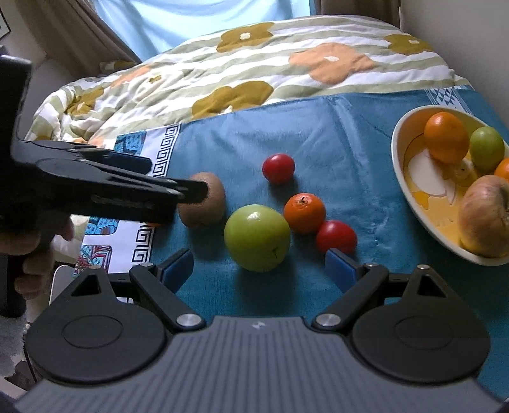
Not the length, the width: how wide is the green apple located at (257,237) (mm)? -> Approx. 53 mm
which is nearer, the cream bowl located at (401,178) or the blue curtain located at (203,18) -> The cream bowl
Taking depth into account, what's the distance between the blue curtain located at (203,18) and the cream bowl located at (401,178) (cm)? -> Approx. 152 cm
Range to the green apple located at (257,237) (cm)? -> Approx. 17 cm
